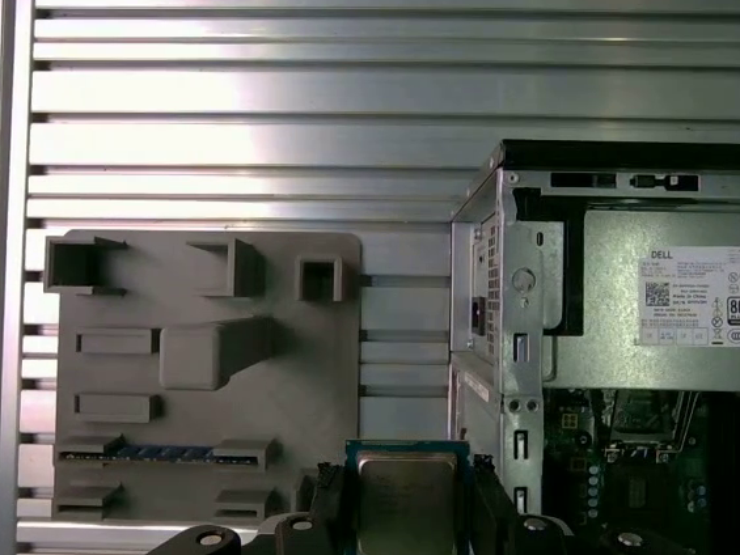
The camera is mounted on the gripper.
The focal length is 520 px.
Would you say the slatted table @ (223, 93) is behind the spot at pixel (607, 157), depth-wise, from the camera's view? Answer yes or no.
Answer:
Yes
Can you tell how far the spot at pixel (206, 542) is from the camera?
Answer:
Depth: 4.0 inches.
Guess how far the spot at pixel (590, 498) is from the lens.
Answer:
Roughly 13.6 inches.
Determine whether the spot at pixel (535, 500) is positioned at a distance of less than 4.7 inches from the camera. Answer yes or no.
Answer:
No
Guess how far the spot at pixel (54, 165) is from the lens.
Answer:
Depth: 15.4 inches.
